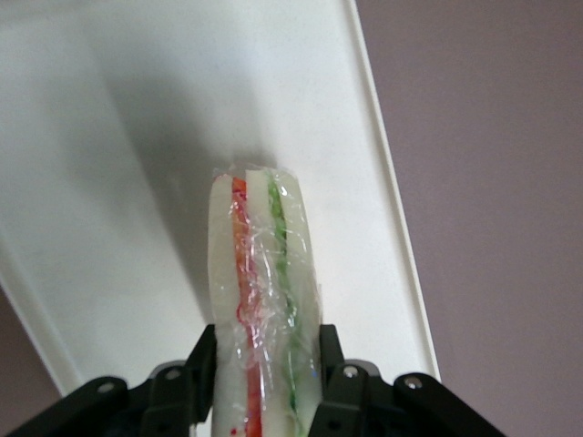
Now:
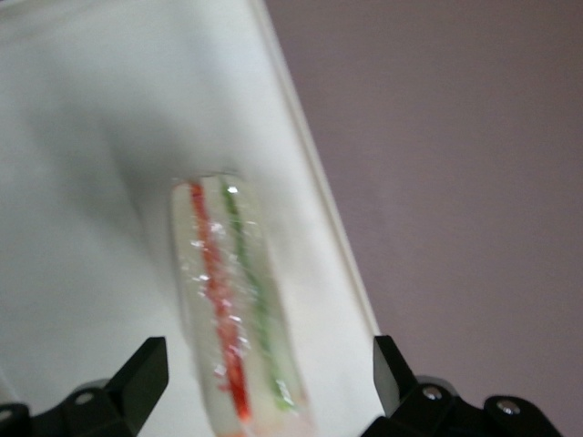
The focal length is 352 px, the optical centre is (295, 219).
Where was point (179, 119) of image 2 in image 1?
[249, 95]
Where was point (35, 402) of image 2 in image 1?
[86, 365]
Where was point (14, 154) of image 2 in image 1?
[82, 119]
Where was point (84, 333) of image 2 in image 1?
[136, 303]
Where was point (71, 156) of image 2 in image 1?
[137, 125]
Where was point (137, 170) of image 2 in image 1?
[201, 144]
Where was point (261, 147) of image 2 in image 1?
[329, 130]
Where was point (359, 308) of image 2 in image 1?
[409, 300]
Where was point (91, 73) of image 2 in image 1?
[164, 41]
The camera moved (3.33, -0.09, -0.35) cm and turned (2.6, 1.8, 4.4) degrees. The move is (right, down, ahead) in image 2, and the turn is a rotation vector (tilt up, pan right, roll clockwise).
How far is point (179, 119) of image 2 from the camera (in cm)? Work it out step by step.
In image 1: (249, 95)
Lens distortion: small
Without the rotation = (249, 95) rotated by (-2.6, -1.8, -4.4) degrees = (230, 116)
Disparity in x = 230 - 179 = 51 px
Pixels from centre = 230 - 295 = -65 px
Depth = (focal length · move right - pixels from centre · move ahead) / disparity = (352 · 3.33 - (-65) · (-0.35)) / 51 = (1172.16 - 22.75) / 51 = 1149.41 / 51 = 22.5 cm
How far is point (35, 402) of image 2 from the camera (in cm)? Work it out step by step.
In image 1: (86, 365)
Lens distortion: small
Without the rotation = (86, 365) rotated by (-2.6, -1.8, -4.4) degrees = (79, 404)
Disparity in x = 79 - 35 = 44 px
Pixels from centre = 79 - 295 = -216 px
Depth = (focal length · move right - pixels from centre · move ahead) / disparity = (352 · 3.33 - (-216) · (-0.35)) / 44 = (1172.16 - 75.6) / 44 = 1096.56 / 44 = 24.9 cm
